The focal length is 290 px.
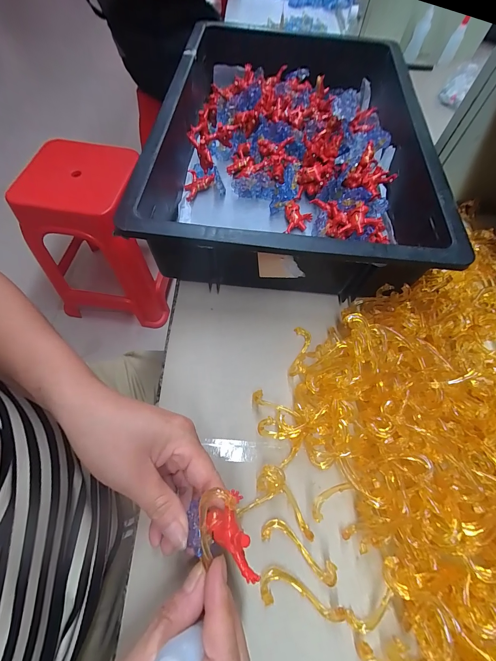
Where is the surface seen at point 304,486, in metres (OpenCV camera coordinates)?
(0.048, 0.132, 0.245)

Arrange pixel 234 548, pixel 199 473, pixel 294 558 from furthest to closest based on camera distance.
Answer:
pixel 294 558 > pixel 199 473 > pixel 234 548

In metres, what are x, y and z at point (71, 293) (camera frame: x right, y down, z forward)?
(-0.624, -0.132, 1.021)

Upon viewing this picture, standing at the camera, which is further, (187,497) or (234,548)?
(187,497)

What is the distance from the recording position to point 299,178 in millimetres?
372

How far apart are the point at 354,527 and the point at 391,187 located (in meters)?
0.397

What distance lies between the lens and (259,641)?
0.201 metres

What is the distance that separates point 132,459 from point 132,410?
3.2cm

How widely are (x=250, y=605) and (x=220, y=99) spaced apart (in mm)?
601

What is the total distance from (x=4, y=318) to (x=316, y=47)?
59.5 centimetres

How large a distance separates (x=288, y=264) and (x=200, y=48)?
0.372 meters

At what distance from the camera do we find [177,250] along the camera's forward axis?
26.0cm

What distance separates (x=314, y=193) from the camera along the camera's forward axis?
376 mm

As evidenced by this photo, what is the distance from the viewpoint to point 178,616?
0.168 metres

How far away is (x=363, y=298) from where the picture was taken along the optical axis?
0.312 metres

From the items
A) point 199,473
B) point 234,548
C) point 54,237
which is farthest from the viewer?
point 54,237

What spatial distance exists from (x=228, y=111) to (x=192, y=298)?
31.0 cm

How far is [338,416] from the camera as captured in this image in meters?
0.235

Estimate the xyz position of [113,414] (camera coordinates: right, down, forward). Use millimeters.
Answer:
(-92, 58, 198)

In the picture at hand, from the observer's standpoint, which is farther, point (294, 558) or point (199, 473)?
point (294, 558)

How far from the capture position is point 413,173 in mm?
363

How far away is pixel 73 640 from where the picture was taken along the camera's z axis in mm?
225
